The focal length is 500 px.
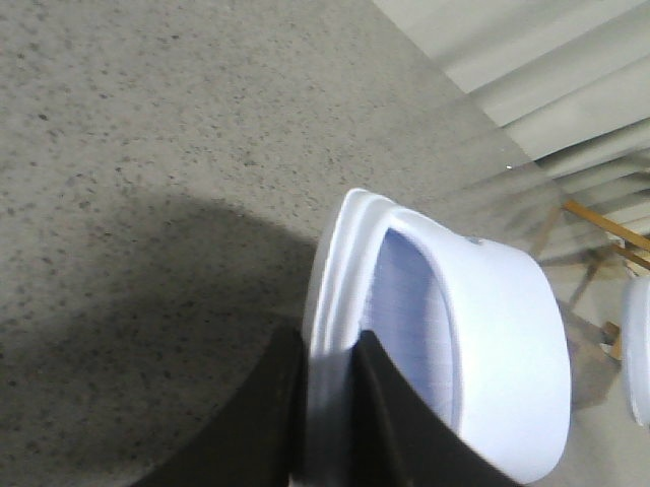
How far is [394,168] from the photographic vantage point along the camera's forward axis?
1.339ft

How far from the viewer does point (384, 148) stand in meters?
0.40

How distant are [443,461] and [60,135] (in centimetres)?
17.3

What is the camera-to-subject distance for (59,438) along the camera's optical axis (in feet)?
0.50

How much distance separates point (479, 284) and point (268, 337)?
4.58 inches

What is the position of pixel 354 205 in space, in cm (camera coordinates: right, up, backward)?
(0.9, 0.5, -14.6)

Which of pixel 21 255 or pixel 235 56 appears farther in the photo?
pixel 235 56

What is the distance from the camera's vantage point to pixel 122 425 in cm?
16.9

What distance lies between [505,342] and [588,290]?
2.869 feet

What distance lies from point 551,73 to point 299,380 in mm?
657

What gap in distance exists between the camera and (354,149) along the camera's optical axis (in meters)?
0.36

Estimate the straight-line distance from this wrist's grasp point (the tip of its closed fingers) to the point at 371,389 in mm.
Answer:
32

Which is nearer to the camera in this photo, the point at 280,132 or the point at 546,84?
the point at 280,132

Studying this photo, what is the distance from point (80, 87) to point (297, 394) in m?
0.16

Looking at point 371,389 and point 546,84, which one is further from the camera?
point 546,84

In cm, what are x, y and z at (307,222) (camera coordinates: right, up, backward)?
(-1.1, 0.0, -28.7)

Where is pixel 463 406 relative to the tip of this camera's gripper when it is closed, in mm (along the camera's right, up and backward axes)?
(36, -15, -15)

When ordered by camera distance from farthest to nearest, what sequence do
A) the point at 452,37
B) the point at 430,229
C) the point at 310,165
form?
the point at 452,37 > the point at 310,165 > the point at 430,229

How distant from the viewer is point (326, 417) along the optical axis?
0.315 ft

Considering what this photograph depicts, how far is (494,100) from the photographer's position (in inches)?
26.92

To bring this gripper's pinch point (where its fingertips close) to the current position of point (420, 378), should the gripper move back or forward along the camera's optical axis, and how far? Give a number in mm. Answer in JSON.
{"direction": "forward", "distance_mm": 30}

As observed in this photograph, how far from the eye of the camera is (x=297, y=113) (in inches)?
12.41

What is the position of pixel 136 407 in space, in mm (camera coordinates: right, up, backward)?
(-65, -64, -175)

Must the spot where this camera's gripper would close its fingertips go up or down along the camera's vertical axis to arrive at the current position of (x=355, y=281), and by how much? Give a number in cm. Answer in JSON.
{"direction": "up", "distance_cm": 2.0}

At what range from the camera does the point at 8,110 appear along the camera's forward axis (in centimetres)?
17.1

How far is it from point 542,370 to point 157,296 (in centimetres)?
13.8

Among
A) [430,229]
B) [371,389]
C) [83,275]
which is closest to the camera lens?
[371,389]
